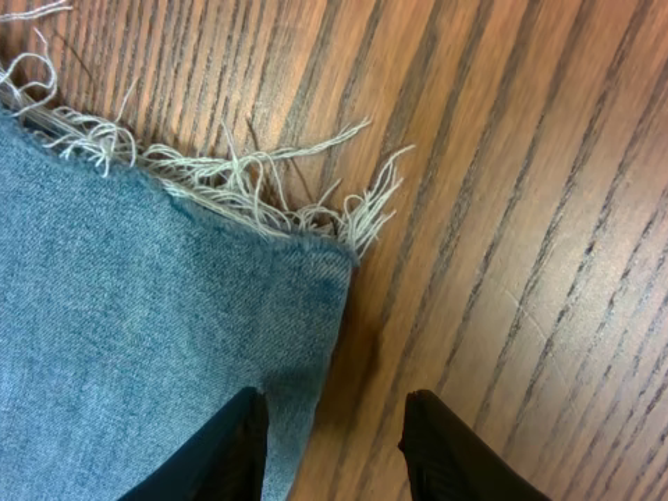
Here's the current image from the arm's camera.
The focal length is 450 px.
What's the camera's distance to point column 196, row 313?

11.5 cm.

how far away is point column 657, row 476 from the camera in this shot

11.5 cm.

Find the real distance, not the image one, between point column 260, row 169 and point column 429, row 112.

4.0 cm.

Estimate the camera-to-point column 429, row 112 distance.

9.9 cm.

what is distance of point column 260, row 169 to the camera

10.5 cm.

